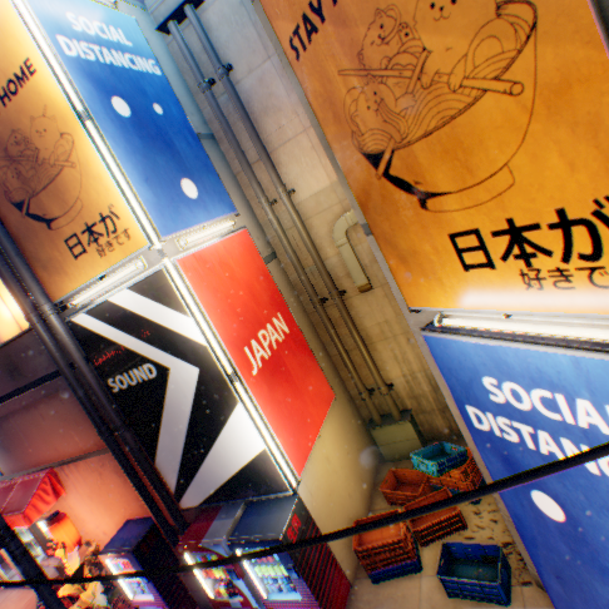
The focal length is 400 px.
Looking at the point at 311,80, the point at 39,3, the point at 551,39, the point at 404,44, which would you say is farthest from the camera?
the point at 39,3

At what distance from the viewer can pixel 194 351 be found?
6.41m

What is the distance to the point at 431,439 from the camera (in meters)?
10.0

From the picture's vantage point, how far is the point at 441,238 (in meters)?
3.66

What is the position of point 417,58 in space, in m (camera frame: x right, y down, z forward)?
(0.81, -1.77, 2.86)

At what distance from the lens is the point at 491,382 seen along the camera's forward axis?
416cm

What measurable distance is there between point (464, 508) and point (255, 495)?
3.98 m

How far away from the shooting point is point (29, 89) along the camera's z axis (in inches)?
219

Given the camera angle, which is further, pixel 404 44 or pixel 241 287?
pixel 241 287

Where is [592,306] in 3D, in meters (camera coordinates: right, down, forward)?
(1.92, 0.01, 2.82)

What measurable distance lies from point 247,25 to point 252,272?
4.98m

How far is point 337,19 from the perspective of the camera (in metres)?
3.27

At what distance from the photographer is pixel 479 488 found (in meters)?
1.73

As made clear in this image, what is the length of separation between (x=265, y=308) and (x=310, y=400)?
2100 mm

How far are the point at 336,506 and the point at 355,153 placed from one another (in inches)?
263

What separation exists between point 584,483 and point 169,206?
6.40 m

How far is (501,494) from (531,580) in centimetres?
223

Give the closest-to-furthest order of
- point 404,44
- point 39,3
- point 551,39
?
point 551,39
point 404,44
point 39,3

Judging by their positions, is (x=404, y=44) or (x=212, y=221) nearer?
(x=404, y=44)

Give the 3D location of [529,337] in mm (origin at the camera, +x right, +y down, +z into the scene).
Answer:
(1876, 270, 3503)

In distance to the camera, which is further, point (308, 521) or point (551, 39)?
point (308, 521)

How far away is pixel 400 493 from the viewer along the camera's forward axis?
8.52 m

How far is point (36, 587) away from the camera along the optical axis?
240 inches
